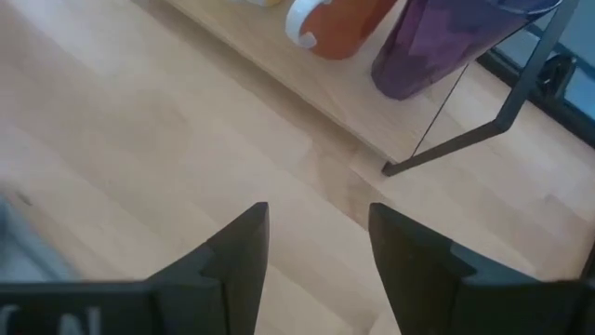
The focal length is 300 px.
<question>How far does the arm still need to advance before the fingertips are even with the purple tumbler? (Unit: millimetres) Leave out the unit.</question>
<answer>160</answer>
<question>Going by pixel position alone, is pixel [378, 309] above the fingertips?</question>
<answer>no</answer>
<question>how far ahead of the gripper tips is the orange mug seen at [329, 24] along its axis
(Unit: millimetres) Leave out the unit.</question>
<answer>206</answer>
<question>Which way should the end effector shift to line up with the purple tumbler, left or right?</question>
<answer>right</answer>
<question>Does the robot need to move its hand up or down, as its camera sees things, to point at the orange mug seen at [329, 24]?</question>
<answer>up</answer>
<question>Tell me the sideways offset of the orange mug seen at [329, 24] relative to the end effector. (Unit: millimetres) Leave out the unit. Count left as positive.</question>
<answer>-20</answer>
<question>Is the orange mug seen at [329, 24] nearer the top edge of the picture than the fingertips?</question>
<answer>yes</answer>
